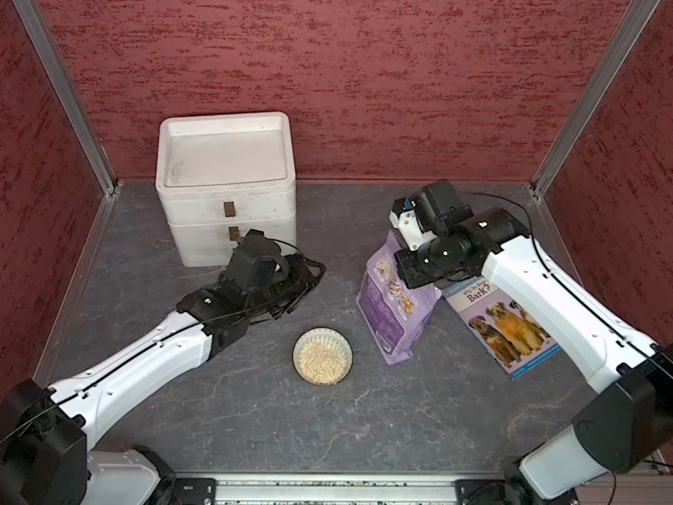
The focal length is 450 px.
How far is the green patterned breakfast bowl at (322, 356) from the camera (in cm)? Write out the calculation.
Endpoints: (291, 356), (353, 356)
Physical size ≈ 12.1 cm
Size in the image = 353 - 291 = 62 px
Depth = focal length · physical size / size in the image = 450 · 12.1 / 62 = 87.8 cm
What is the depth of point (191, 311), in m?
0.580
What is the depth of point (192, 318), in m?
0.570
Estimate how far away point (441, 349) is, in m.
0.934
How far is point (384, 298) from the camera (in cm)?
87.3
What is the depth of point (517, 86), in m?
1.037
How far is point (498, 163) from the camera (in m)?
1.227
